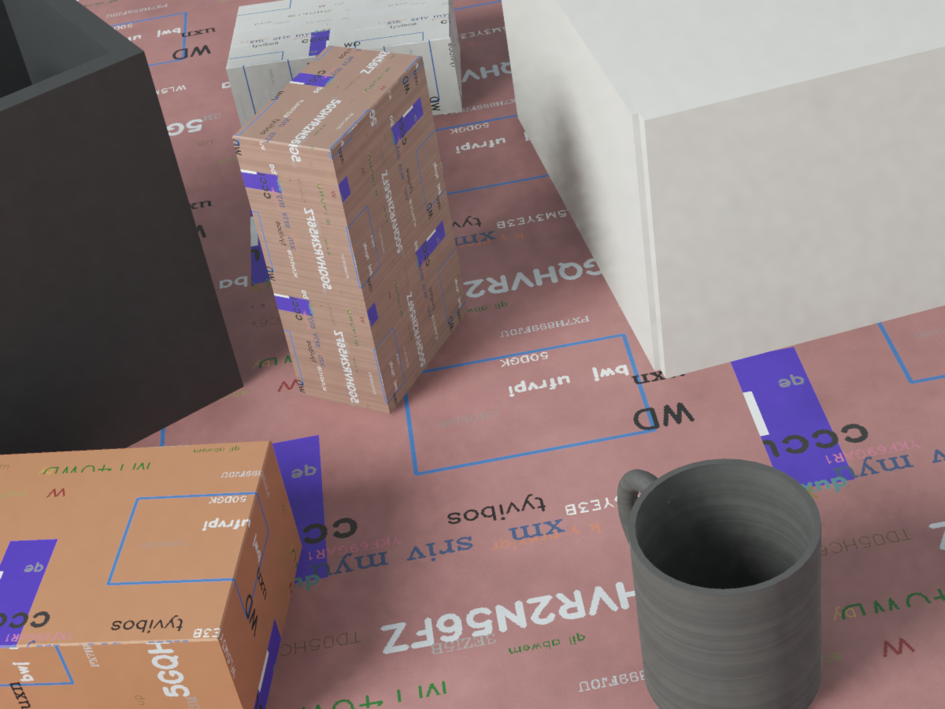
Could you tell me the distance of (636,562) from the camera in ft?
2.176

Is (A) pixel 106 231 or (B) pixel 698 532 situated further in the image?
(A) pixel 106 231

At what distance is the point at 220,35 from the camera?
1.304 m

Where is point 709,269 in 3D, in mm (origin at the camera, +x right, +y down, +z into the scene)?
(126, -45, 849)

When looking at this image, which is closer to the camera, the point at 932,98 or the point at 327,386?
the point at 932,98

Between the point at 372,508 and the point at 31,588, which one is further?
the point at 372,508

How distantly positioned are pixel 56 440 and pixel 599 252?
0.336m

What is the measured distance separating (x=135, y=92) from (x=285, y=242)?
0.109m

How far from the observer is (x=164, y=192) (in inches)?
33.22

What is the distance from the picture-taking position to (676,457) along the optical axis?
0.836 meters

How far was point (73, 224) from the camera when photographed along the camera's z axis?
0.821m

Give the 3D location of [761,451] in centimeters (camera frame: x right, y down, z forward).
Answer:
(15.1, 5.0, 83.1)

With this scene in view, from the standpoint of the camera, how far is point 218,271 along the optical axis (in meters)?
1.033

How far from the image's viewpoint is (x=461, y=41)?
1237 millimetres

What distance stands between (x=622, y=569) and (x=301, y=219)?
24.4cm

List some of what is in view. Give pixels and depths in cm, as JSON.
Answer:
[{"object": "mug", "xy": [725, 549], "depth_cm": 72.8}]

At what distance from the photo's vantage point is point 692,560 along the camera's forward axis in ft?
2.394

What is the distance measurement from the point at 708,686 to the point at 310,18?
663 mm
